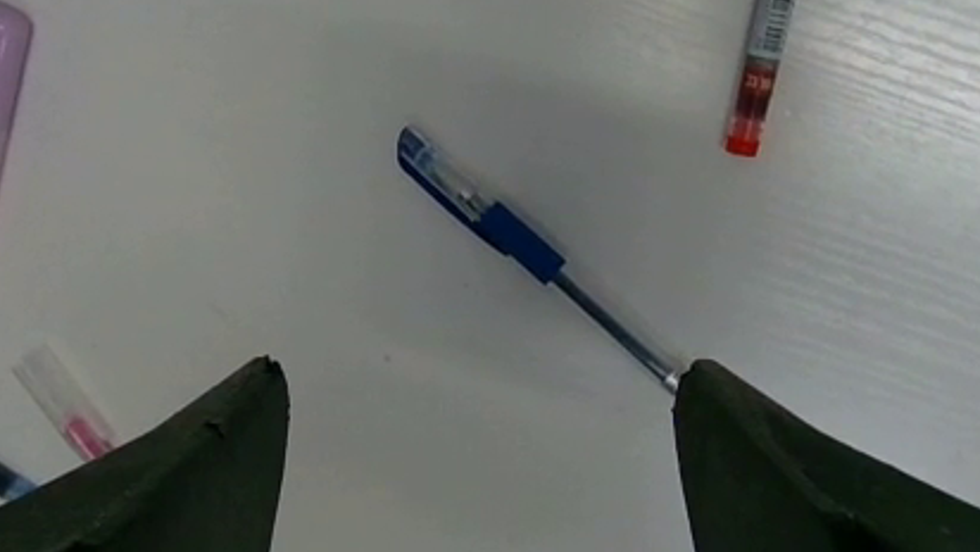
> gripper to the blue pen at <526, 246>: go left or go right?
Right.
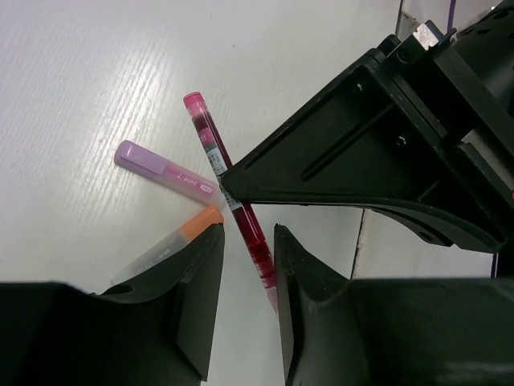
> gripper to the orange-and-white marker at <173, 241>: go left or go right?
Left.
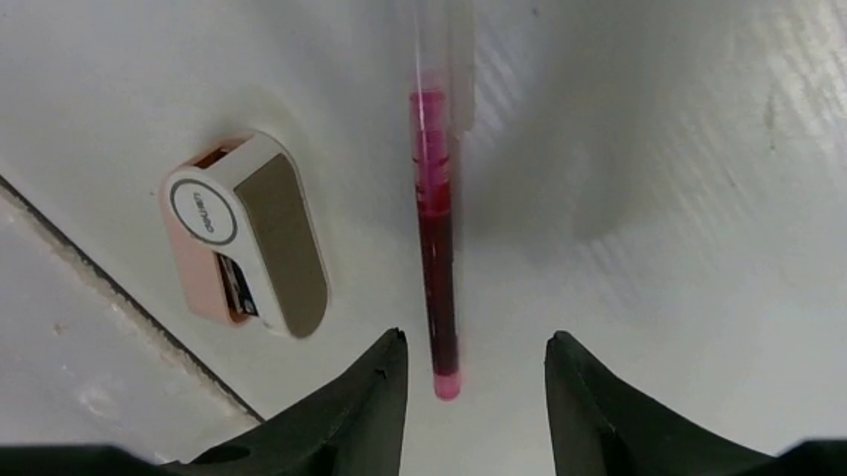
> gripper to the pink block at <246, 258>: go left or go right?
Left.
